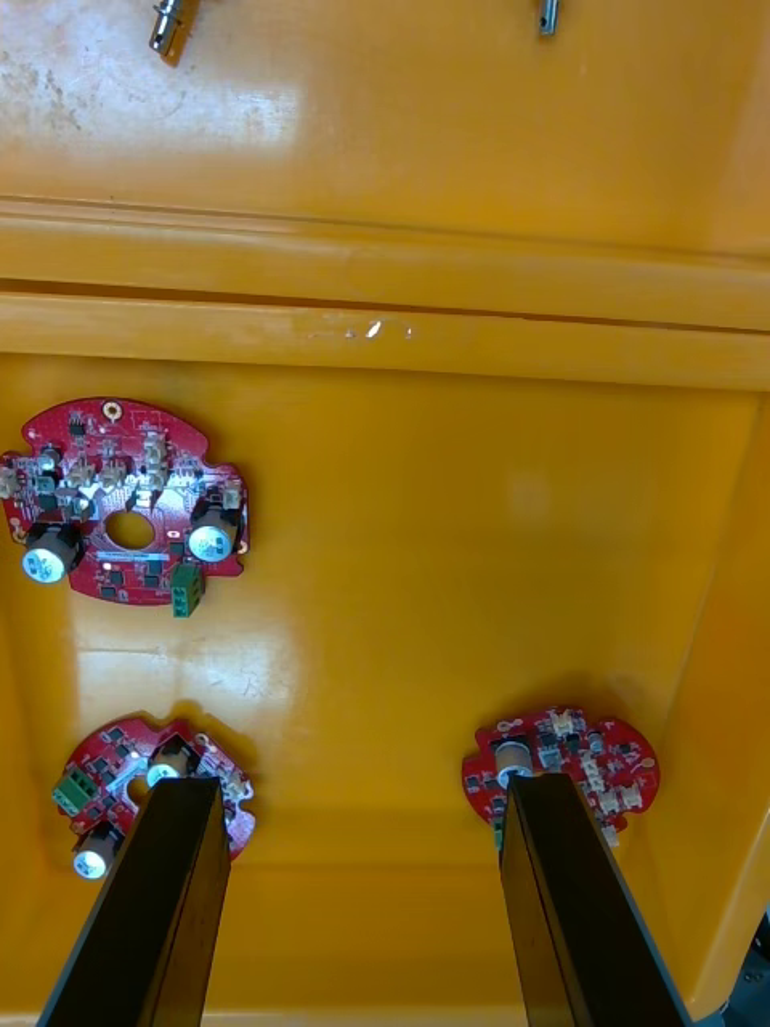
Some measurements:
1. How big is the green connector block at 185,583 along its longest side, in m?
about 0.020 m
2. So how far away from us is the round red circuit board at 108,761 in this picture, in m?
about 0.287 m
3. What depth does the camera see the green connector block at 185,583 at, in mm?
about 241 mm
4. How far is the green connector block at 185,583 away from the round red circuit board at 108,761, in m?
about 0.111 m
